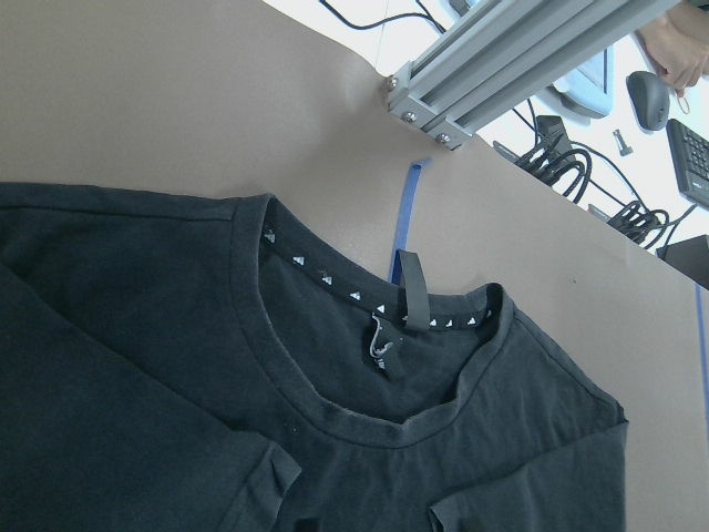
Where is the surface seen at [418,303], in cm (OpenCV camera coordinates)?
(4.0, 2.1, 32.3)

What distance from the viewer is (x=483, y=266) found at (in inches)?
15.07

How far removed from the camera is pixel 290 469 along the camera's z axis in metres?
0.256

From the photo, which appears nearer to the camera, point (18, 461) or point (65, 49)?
point (18, 461)

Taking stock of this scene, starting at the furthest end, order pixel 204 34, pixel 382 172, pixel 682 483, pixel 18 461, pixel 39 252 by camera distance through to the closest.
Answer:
pixel 682 483 > pixel 382 172 > pixel 204 34 > pixel 39 252 > pixel 18 461

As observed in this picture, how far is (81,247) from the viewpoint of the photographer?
0.756 feet

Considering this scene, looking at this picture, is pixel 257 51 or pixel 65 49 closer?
pixel 65 49

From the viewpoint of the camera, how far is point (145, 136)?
266 mm

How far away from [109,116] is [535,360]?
1.044 feet

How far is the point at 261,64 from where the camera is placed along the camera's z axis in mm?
318

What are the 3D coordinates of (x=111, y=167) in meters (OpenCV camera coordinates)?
(-0.119, -0.050, 0.252)

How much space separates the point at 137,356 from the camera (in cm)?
23.2

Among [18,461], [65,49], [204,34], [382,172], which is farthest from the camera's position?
[382,172]

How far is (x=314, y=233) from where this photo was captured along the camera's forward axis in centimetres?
30.8

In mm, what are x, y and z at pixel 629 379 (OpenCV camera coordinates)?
(239, 96, 448)

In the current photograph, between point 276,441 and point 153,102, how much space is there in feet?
0.616

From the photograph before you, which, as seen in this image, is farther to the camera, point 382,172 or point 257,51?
point 382,172

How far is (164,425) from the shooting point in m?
0.230

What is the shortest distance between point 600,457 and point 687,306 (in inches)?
9.74

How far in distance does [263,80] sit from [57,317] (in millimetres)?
182

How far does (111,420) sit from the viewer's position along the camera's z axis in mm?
219

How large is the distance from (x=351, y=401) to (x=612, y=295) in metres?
0.300
